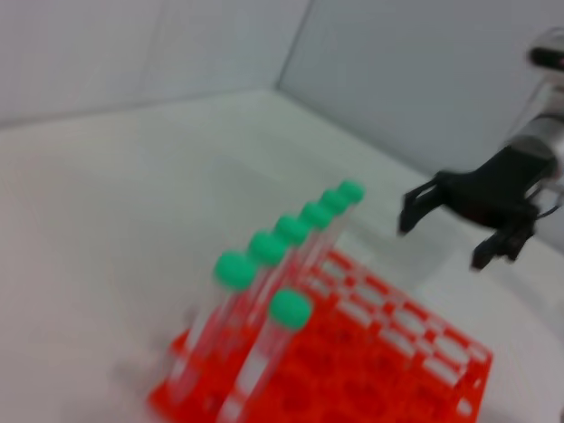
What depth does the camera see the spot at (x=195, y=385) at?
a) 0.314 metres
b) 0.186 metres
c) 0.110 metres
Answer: a) 0.314 metres
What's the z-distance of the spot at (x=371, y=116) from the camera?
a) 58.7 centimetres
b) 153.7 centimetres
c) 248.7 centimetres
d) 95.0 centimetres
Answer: d) 95.0 centimetres
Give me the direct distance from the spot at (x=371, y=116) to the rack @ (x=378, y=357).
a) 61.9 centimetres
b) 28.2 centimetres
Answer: a) 61.9 centimetres
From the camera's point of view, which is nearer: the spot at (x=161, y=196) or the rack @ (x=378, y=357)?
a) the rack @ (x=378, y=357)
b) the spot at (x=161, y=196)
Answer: a) the rack @ (x=378, y=357)
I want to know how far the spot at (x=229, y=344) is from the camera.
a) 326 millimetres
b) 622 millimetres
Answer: a) 326 millimetres
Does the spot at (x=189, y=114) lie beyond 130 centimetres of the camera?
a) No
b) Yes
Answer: a) No
